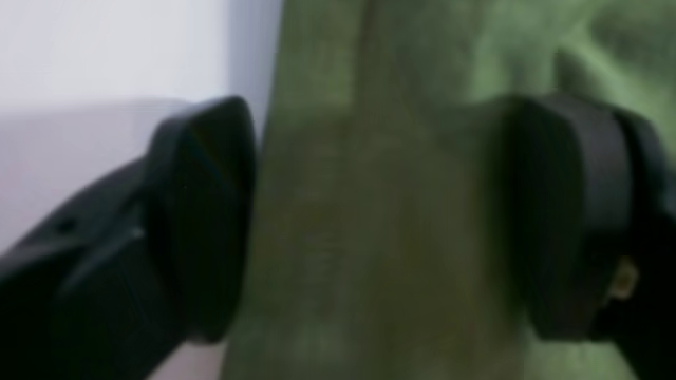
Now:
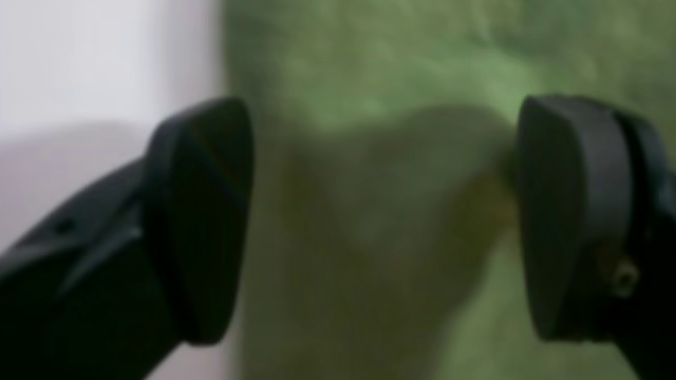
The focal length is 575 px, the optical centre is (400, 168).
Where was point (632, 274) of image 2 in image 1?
on the gripper
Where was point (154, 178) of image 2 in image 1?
on the gripper
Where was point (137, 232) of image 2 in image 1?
on the gripper
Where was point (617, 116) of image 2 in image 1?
on the gripper
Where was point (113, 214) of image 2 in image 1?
on the gripper
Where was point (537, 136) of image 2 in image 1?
on the gripper
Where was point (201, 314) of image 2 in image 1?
on the gripper
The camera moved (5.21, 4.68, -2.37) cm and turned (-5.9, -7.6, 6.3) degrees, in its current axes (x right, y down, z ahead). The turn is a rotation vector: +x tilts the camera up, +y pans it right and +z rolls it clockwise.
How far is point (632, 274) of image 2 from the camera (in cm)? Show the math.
Match in image 1: it moves with the camera, so can't triangulate
Depth by eye ≈ 8.3 cm
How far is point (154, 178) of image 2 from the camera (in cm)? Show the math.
Match in image 1: it moves with the camera, so can't triangulate
Depth by eye ≈ 8.2 cm
